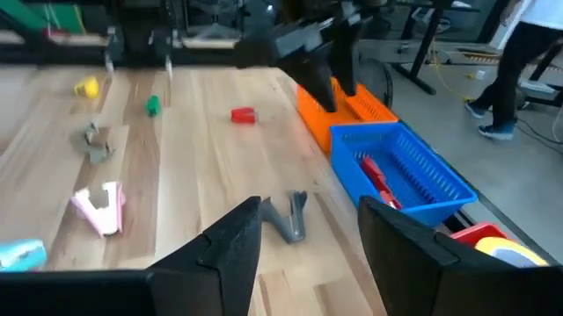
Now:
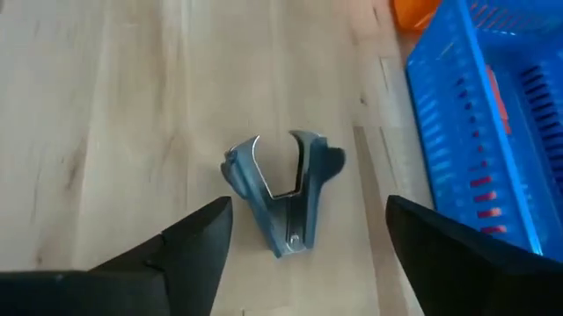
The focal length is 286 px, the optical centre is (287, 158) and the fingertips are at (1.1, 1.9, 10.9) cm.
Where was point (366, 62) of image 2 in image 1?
[312, 167]
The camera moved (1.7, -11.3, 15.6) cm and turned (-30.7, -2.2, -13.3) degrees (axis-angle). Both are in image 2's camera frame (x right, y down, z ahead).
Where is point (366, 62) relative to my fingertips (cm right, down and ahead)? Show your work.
In image 1: (312, 167)
Lens distortion: small
Without the rotation = (312, 167) rotated by (30.7, 2.2, 13.3) degrees = (344, 10)
Shift in y = 10 − 62 = -52 px
Pixels from centre = 10 − 158 = -148 px
Depth = (focal length × move down − pixels from centre × move ahead) ÷ shift = (286 × (-11.3) − (-148) × 15.6) ÷ (-52) = (-3231.8 − (-2308.8)) ÷ (-52) = -923 ÷ (-52) = 17.8 cm
Right of the camera = (x − centre x) × depth ÷ focal length = (366 − 287) × 17.8 ÷ 286 = 4.9 cm
Down from the camera = (y − centre y) × depth ÷ focal length = (62 − 158) × 17.8 ÷ 286 = -6.0 cm
Offset = (right, down, depth) − fingertips = (4.9, -6.0, 17.8) − (1.1, 1.9, 10.9) = (3.8, -7.9, 6.9) cm
Between the fingers? no
